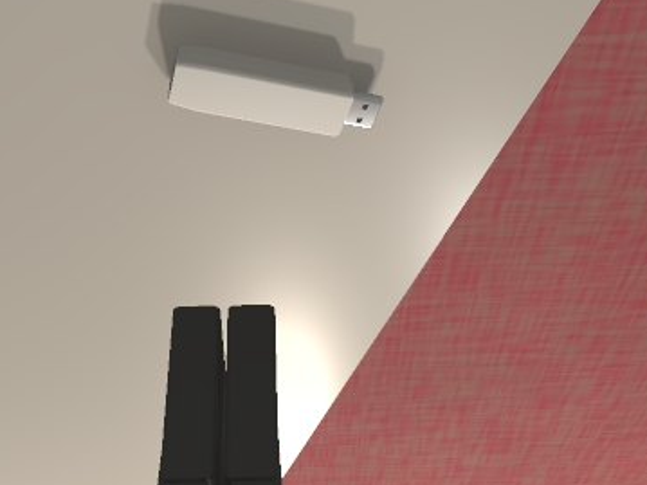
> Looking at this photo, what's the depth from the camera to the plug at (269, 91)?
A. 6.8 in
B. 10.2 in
A
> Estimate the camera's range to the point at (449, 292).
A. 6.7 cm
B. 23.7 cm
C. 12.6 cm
B
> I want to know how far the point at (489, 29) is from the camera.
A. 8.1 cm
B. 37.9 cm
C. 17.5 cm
C
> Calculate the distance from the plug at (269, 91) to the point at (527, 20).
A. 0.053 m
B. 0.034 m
A
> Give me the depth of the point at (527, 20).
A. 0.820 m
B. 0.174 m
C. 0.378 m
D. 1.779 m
B
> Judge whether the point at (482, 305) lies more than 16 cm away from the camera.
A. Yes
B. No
A
